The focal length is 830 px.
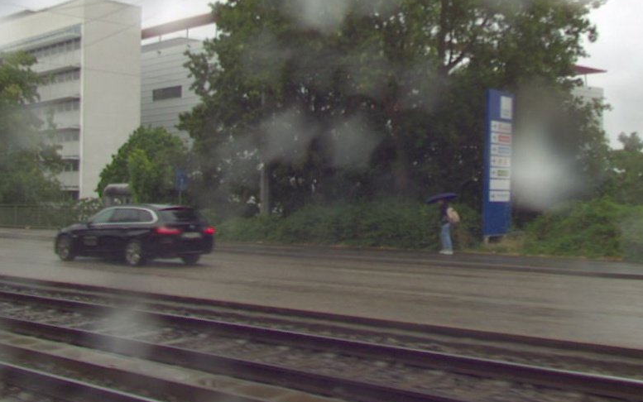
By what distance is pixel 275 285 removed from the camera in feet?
53.7

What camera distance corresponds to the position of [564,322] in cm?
1072

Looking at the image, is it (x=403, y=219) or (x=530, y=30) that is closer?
(x=530, y=30)

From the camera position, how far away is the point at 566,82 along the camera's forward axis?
106ft

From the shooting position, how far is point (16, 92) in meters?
57.5

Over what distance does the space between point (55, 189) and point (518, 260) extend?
4219 cm

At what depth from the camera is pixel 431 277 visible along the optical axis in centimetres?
1799

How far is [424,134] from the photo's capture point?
26.7 metres

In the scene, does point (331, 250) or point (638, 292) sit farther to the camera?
point (331, 250)

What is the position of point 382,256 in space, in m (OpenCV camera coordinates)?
(1.96, 1.72, 26.23)

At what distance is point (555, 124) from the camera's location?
96.3 ft

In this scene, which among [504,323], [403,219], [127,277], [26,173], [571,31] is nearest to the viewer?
[504,323]

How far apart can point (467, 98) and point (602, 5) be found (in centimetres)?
547

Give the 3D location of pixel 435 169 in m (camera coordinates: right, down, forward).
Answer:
(3.78, -1.01, 27.28)

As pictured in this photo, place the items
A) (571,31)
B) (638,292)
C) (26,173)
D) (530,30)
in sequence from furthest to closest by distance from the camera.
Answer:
(26,173)
(571,31)
(530,30)
(638,292)

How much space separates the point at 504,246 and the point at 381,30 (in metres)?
7.35

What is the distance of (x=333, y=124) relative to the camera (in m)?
34.9

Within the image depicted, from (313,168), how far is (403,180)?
10.3 ft

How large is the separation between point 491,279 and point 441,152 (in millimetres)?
10355

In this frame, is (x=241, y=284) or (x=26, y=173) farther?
(x=26, y=173)

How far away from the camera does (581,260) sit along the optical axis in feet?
72.1

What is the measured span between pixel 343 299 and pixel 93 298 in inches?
157

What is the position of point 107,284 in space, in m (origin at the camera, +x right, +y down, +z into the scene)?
(-4.13, 1.57, 15.96)
